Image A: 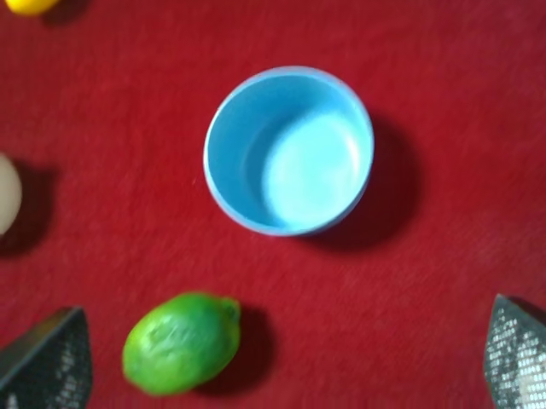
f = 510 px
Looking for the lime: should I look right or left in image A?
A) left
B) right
A
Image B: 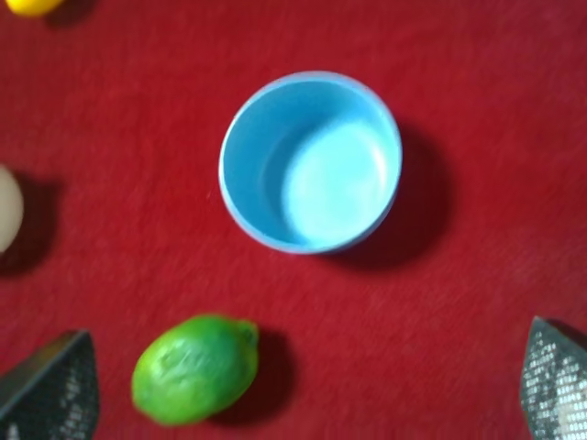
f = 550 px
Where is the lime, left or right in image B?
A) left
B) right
A
